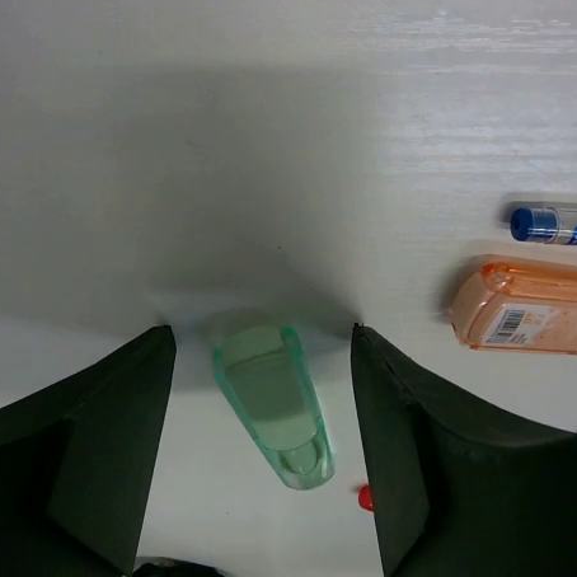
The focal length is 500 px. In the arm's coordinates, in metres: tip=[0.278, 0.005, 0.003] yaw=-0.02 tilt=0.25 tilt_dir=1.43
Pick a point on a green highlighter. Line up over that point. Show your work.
Green highlighter: at (259, 370)
Going straight down, the gripper lands at: (258, 334)
Error right in the image ≈ 0.000 m
Error up in the image ≈ -0.007 m
Image right, in the arm's axes = (cos(yaw), sin(yaw)) = (cos(-0.02), sin(-0.02)) = (1.000, -0.020)
Image up, in the arm's axes = (-sin(yaw), cos(yaw)) = (0.020, 1.000)
Move = error right × image right + error up × image up = 0.000 × (1.000, -0.020) + (-0.007) × (0.020, 1.000) = (0.000, -0.007) m
Goal = tip + move = (0.278, 0.005) + (0.000, -0.007) = (0.278, -0.002) m
Length of the move = √(0.000² + (-0.007)²) = 0.007 m
Lined up before the move (within 0.02 m)? 0.007 < 0.02, so yes
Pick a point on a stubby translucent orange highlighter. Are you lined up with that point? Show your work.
Stubby translucent orange highlighter: at (536, 306)
Going straight down, the gripper lands at: (258, 334)
Error right in the image ≈ 0.073 m
Error up in the image ≈ 0.019 m
Image right, in the arm's axes = (cos(yaw), sin(yaw)) = (cos(-0.02), sin(-0.02)) = (1.000, -0.020)
Image up, in the arm's axes = (-sin(yaw), cos(yaw)) = (0.020, 1.000)
Move = error right × image right + error up × image up = 0.073 × (1.000, -0.020) + 0.019 × (0.020, 1.000) = (0.073, 0.018) m
Goal = tip + move = (0.278, 0.005) + (0.073, 0.018) = (0.351, 0.023) m
Length of the move = √(0.073² + 0.018²) = 0.075 m
Lined up (within 0.02 m)? 0.075 ≥ 0.02, so no
